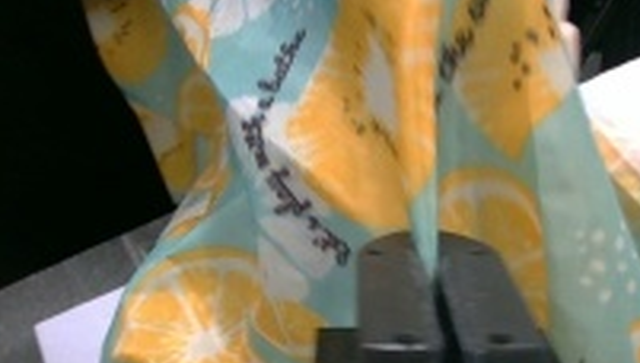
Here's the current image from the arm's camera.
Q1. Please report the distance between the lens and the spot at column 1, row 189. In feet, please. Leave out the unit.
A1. 4.1

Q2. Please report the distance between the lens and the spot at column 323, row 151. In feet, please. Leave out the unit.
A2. 0.5

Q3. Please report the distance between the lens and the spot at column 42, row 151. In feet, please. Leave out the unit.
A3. 4.1

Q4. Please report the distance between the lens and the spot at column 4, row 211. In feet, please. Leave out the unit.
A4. 4.1

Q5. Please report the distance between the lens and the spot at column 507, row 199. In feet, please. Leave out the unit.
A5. 0.4

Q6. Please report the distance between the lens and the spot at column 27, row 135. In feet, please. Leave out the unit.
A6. 4.0

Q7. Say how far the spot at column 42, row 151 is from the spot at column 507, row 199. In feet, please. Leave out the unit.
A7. 4.0

